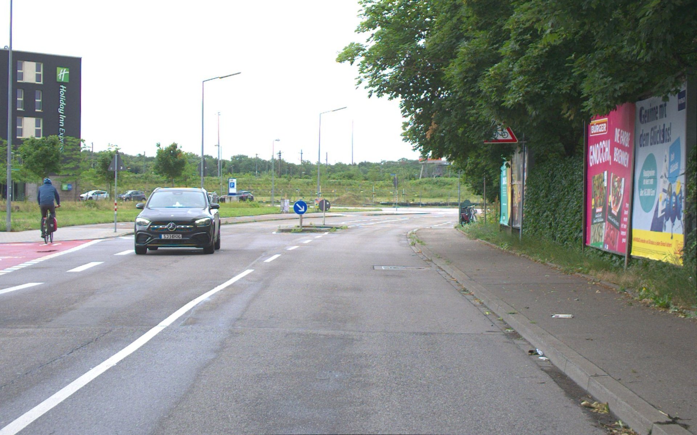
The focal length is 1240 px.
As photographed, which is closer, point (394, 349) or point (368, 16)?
point (394, 349)

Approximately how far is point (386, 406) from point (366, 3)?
20684 mm

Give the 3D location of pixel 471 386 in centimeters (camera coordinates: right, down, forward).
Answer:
(98, 135, 977)

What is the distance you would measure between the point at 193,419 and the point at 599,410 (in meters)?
2.83

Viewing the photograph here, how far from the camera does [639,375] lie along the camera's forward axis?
31.8 feet

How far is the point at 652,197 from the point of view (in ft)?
65.1

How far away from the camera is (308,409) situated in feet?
28.4

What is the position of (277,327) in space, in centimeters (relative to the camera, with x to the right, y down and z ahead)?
(-74, 123, 1342)

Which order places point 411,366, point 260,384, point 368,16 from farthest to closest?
1. point 368,16
2. point 411,366
3. point 260,384

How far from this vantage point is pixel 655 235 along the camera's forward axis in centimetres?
1934

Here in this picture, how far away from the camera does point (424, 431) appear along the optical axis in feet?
26.1

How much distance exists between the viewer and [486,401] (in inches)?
357

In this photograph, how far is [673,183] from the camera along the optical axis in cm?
1841

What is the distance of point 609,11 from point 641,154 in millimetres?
7739

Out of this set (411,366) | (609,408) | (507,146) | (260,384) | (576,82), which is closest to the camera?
(609,408)

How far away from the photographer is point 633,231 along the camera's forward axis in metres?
21.0

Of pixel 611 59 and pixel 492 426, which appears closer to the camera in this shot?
pixel 492 426

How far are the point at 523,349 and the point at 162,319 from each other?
4.21m

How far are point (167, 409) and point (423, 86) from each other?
22757mm

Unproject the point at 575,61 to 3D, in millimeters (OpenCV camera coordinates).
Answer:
(3130, -2052, 16945)

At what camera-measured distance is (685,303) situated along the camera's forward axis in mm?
14641

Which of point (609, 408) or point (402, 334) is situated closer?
point (609, 408)

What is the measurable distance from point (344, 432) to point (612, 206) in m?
16.0
